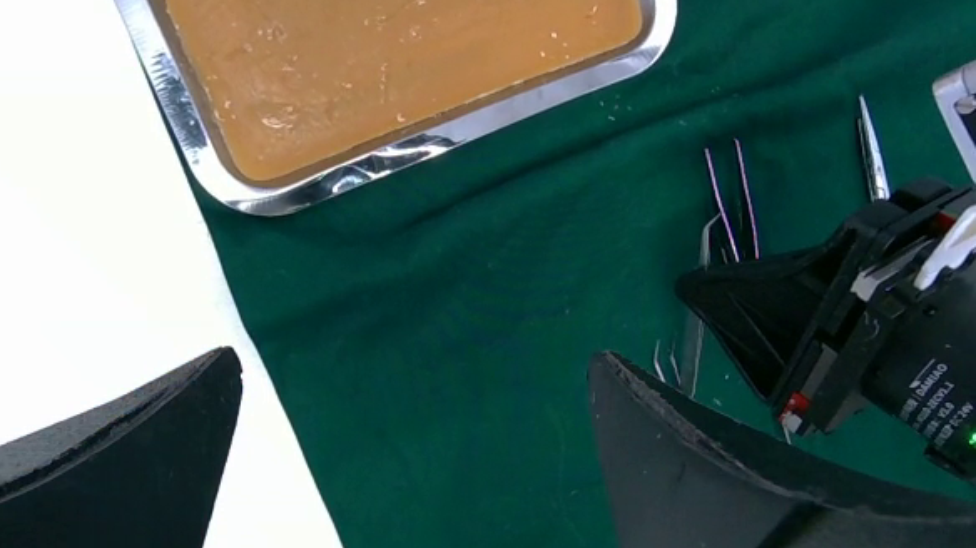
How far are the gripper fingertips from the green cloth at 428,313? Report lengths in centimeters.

18.9 cm.

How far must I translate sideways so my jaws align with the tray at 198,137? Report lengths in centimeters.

10.6 cm left.

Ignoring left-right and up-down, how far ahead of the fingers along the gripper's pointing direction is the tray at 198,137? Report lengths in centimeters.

15.7 cm.

